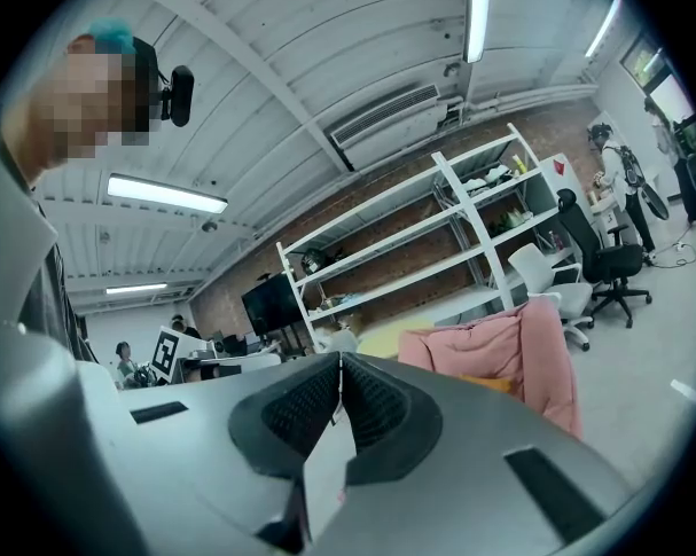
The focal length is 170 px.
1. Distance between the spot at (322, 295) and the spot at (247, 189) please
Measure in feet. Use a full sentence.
The estimated distance from the spot at (247, 189) to the spot at (322, 295) is 5.9 feet.
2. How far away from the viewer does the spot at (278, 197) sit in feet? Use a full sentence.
Looking through the camera, the spot at (278, 197) is about 8.1 feet away.
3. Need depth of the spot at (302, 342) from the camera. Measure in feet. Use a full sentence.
The camera is separated from the spot at (302, 342) by 8.8 feet.
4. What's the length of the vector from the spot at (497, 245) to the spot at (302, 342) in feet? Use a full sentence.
The spot at (302, 342) lies at a distance from the spot at (497, 245) of about 10.1 feet.
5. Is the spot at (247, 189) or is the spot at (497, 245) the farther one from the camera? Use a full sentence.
Ranking the spot at (247, 189) and the spot at (497, 245) by depth, the farther comes out as the spot at (247, 189).
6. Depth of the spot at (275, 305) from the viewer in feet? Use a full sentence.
The camera's distance to the spot at (275, 305) comes out to 7.6 feet.
